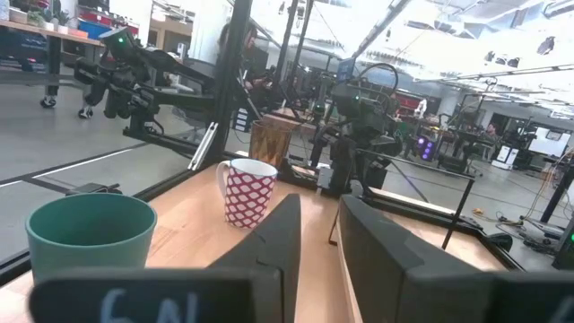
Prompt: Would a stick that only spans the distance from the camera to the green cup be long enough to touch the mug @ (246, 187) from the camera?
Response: no

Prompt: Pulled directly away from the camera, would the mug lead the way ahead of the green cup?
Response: yes

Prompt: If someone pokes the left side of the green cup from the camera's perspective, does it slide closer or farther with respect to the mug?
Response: closer

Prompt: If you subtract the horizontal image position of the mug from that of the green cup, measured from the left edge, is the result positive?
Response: no

